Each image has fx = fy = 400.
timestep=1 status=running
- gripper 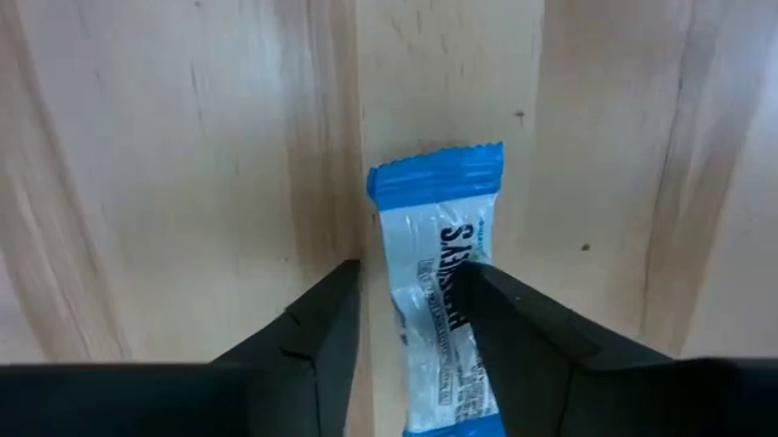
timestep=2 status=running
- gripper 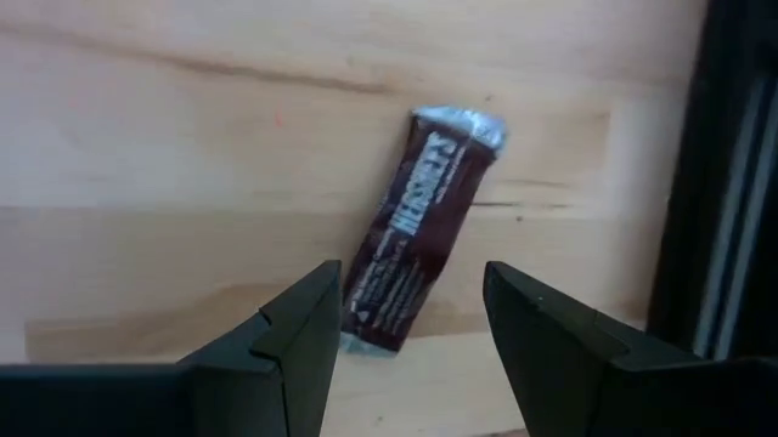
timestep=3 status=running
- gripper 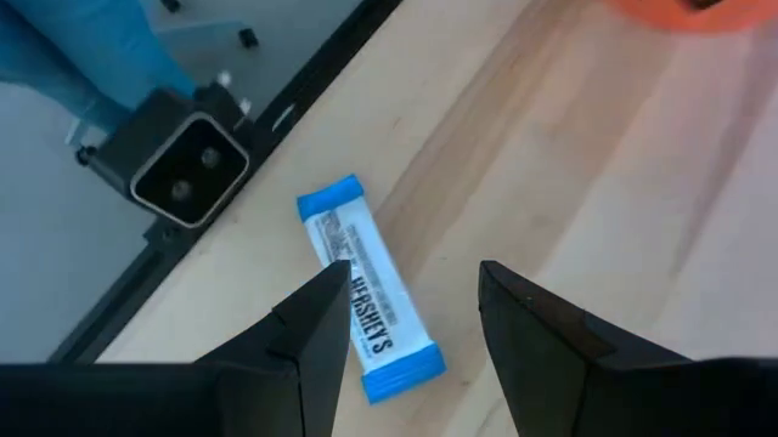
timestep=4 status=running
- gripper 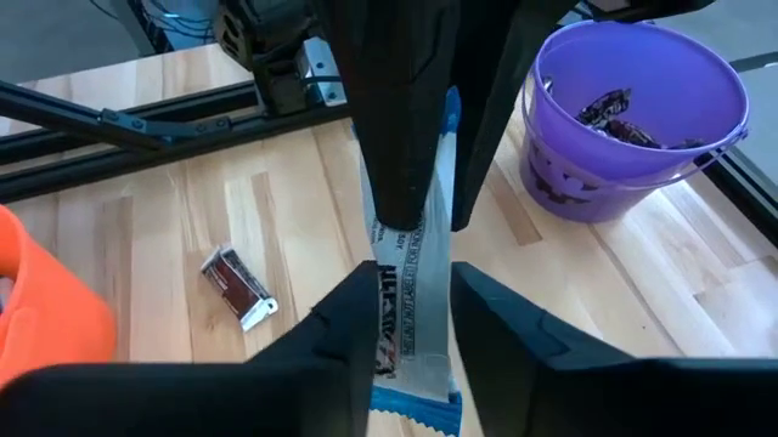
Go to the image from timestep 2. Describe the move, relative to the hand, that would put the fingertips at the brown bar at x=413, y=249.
0.002 m to the left, then 0.001 m up, then 0.020 m forward
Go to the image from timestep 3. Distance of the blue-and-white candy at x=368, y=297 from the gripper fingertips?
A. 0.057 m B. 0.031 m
A. 0.057 m
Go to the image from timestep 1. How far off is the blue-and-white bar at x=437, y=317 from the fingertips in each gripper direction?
0.002 m to the right, then 0.003 m down, then 0.011 m back
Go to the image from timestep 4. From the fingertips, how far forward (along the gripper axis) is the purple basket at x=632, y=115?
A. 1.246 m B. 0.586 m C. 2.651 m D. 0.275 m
D. 0.275 m
